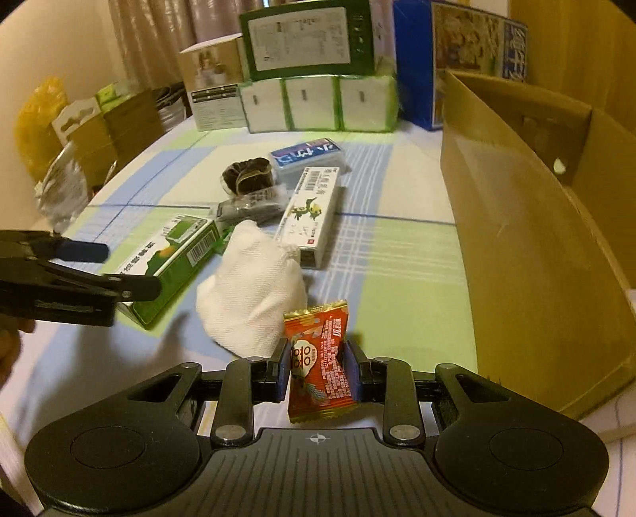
Can you tell me which is farther away, the surface at (522, 218) or the surface at (205, 62)?
Answer:
the surface at (205, 62)
For this image, determine the depth of the surface at (448, 59).
Answer:
33.7 centimeters
Please tell me the depth of the surface at (464, 296) as seen from the camera.
Answer:
21.4 centimeters
